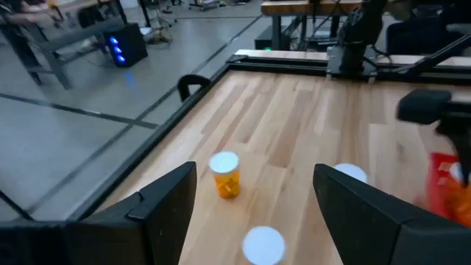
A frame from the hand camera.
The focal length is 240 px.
> Does the translucent orange pill bottle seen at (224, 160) span less than 2.2 cm in width?
no
> Toward the white cap seen at (263, 246) in the image: is the translucent orange pill bottle moved up or down?
down
